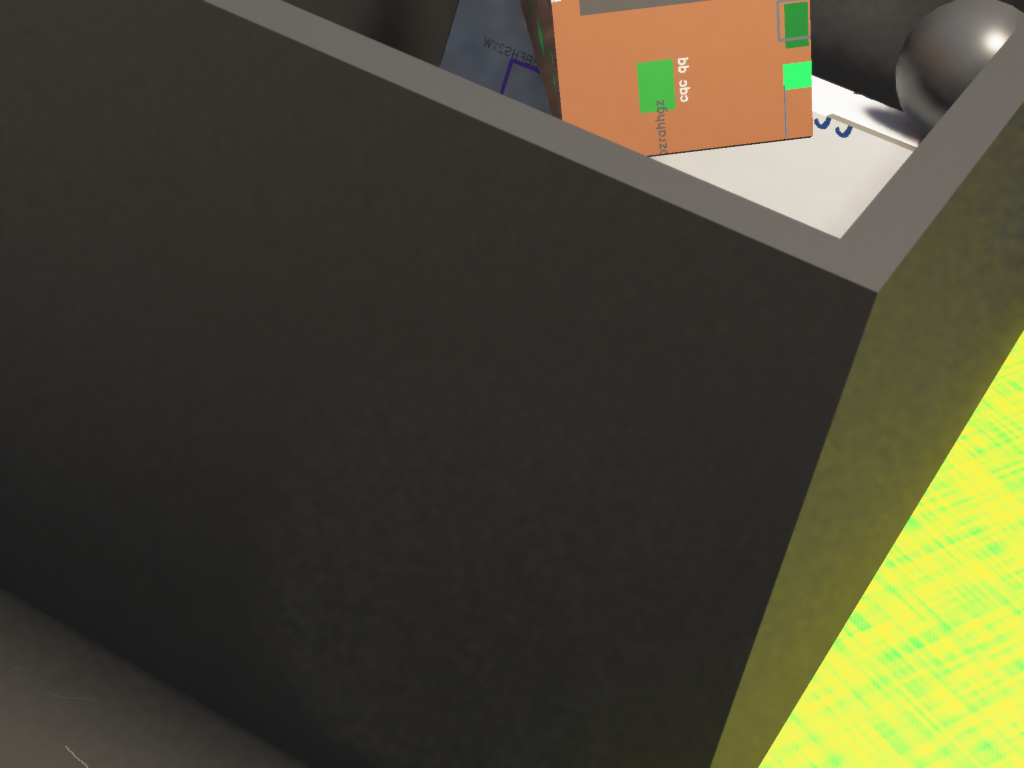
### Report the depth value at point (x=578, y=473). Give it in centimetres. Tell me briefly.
Depth: 40.7cm.

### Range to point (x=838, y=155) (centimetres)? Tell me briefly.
Looks like 66.8cm.

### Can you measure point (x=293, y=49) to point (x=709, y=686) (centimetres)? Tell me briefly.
About 17.3cm apart.

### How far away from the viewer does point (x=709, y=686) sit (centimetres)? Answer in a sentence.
Point (x=709, y=686) sits about 41.9cm away.

